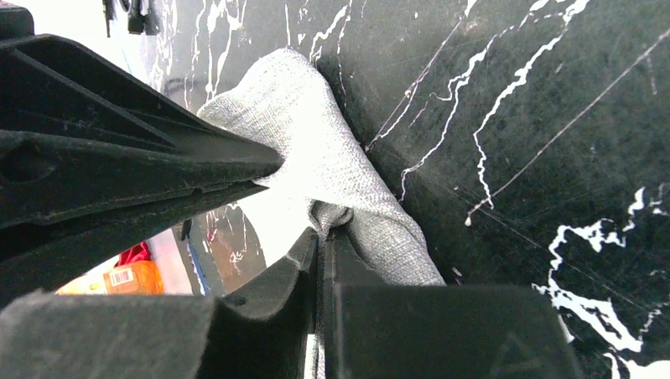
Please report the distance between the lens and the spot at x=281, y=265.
Approximately 99 millimeters.
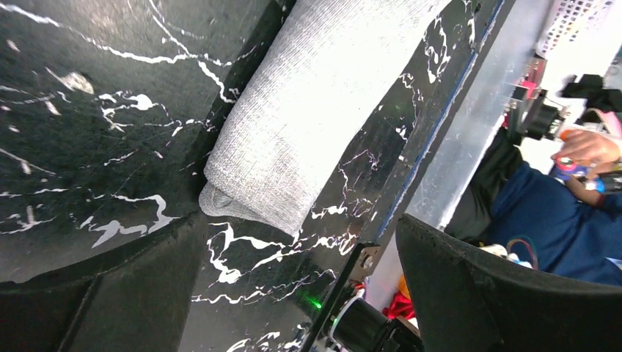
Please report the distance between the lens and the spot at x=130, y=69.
Approximately 113 millimeters.
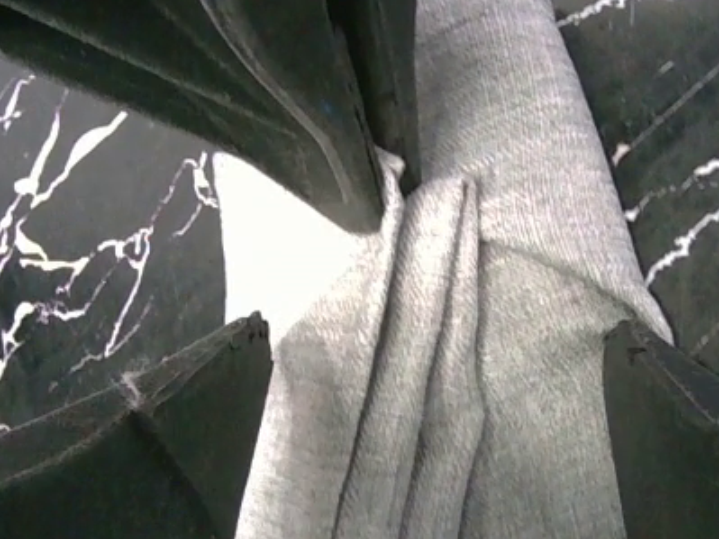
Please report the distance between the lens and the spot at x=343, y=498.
Approximately 155 millimeters.
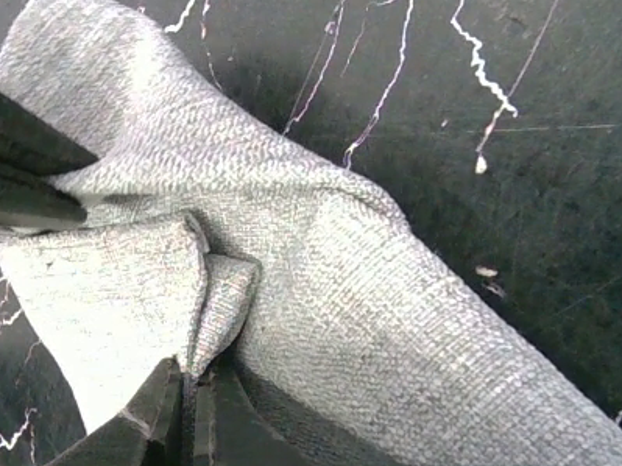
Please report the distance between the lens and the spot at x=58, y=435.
Approximately 207 millimeters.
